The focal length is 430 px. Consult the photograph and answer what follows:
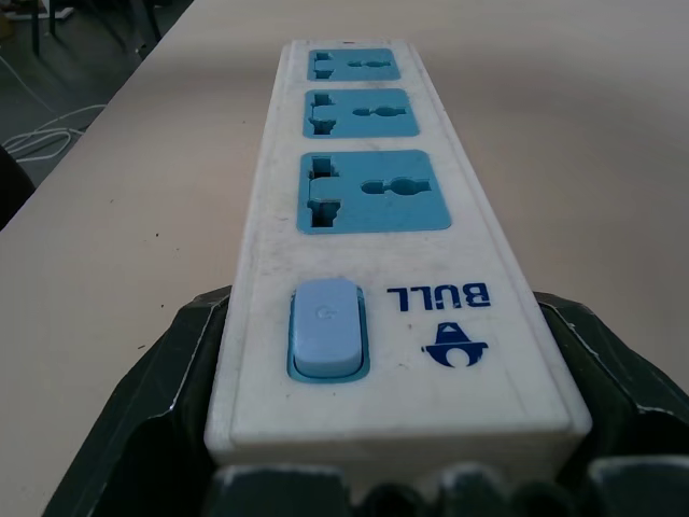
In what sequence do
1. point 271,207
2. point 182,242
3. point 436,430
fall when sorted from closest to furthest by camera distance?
point 436,430
point 271,207
point 182,242

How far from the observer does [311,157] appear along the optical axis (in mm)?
111

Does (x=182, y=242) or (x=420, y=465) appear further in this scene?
(x=182, y=242)

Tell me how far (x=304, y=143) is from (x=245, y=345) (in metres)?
0.066

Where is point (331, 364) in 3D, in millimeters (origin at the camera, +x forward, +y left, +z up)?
(64, 1, -16)

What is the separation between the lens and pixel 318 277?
0.256 ft

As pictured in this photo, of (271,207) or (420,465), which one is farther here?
(271,207)

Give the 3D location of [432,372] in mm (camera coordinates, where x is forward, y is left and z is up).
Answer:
(65, -14, -17)

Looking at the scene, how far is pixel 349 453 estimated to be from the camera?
60mm

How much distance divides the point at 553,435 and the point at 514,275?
29mm

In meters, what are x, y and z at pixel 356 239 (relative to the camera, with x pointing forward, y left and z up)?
(0.085, -0.004, 0.004)

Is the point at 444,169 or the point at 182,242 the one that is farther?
the point at 182,242

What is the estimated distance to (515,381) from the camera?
0.063 m

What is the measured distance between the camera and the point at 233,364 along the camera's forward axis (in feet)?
0.215

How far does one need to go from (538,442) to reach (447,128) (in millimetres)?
90

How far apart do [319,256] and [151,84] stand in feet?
0.807

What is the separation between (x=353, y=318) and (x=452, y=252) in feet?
0.088

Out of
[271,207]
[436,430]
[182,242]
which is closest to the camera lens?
[436,430]

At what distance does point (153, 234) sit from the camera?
162 mm

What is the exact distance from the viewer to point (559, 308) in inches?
3.06

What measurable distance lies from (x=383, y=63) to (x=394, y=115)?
38 millimetres

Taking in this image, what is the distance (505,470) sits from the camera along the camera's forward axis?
0.208ft

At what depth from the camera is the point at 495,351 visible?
0.218ft
